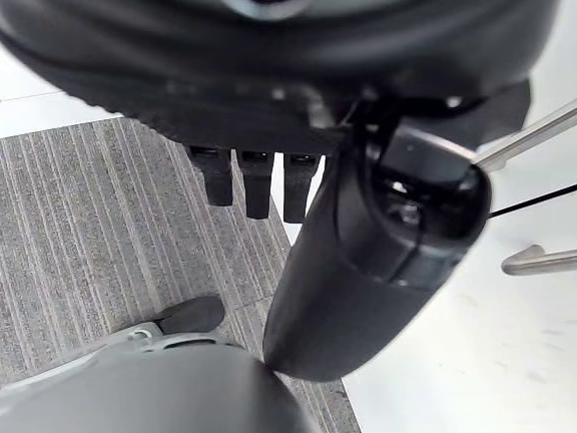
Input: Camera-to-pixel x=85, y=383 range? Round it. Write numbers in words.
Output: ten centimetres
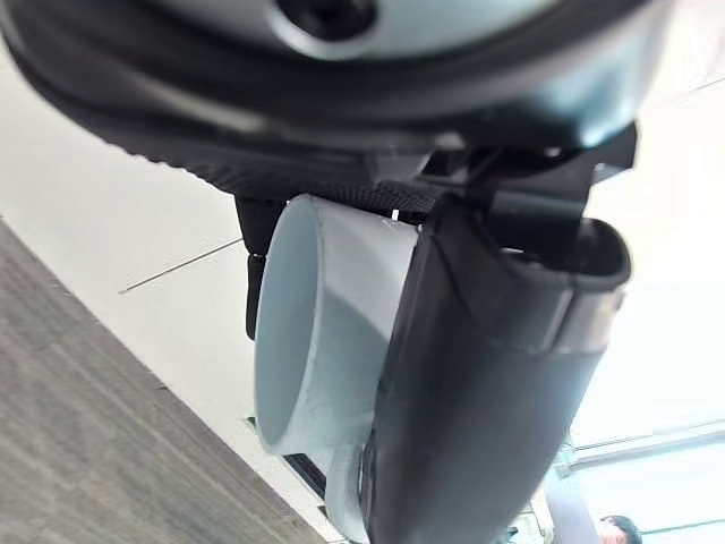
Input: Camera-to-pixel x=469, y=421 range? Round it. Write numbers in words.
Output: six centimetres
